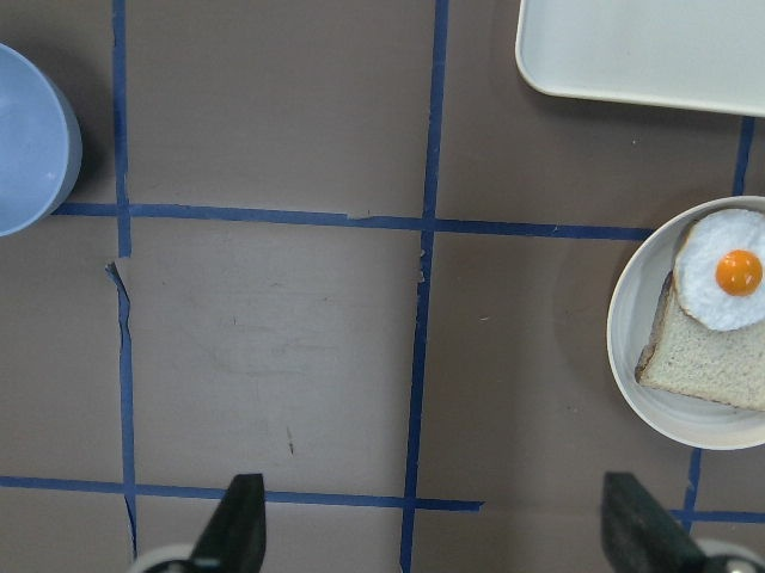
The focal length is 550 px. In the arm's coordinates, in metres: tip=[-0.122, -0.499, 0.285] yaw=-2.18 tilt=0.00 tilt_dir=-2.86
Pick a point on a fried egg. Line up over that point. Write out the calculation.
Fried egg: at (721, 257)
Spot straight below the gripper: (402, 318)
Offset right in the picture: about 0.235 m
Offset up in the picture: about 0.047 m
Picture right, in the arm's axes = (cos(yaw), sin(yaw)) = (cos(-2.18), sin(-2.18)) = (-0.572, -0.820)
Picture up, in the arm's axes = (-sin(yaw), cos(yaw)) = (0.820, -0.572)
Move = offset right * picture right + offset up * picture up = 0.235 * (-0.572, -0.820) + 0.047 * (0.820, -0.572) = (-0.096, -0.220) m
Goal = tip + move = (-0.122, -0.499) + (-0.096, -0.220) = (-0.218, -0.719) m
Distance to move = sqrt((-0.096)^2 + (-0.220)^2) = 0.240 m
Already lined up (within 0.02 m)? 0.240 >= 0.02, so no
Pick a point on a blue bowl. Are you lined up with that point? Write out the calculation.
Blue bowl: at (41, 143)
Spot straight below the gripper: (402, 318)
Offset right in the picture: about -0.272 m
Offset up in the picture: about 0.142 m
Picture right, in the arm's axes = (cos(yaw), sin(yaw)) = (cos(-2.18), sin(-2.18)) = (-0.572, -0.820)
Picture up, in the arm's axes = (-sin(yaw), cos(yaw)) = (0.820, -0.572)
Move = offset right * picture right + offset up * picture up = -0.272 * (-0.572, -0.820) + 0.142 * (0.820, -0.572) = (0.272, 0.142) m
Goal = tip + move = (-0.122, -0.499) + (0.272, 0.142) = (0.150, -0.357) m
Distance to move = sqrt(0.272^2 + 0.142^2) = 0.307 m
Lined up (within 0.02 m)? 0.307 >= 0.02, so no
